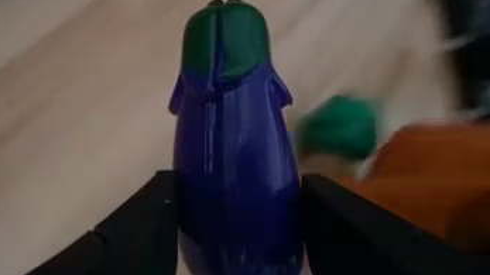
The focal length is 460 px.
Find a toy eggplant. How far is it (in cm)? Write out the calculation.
Position in the image: (235, 161)
Opposite edges: (173, 158), (293, 149)
Size in the image = √((293 - 173)² + (158 - 149)²) = 120 px
Physical size ≈ 2.7 cm
Depth = focal length × physical size / size in the image = 460 × 2.7 / 120 = 10.3 cm
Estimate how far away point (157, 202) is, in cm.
8.6
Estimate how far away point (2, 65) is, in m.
0.181
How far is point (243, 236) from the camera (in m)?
0.097
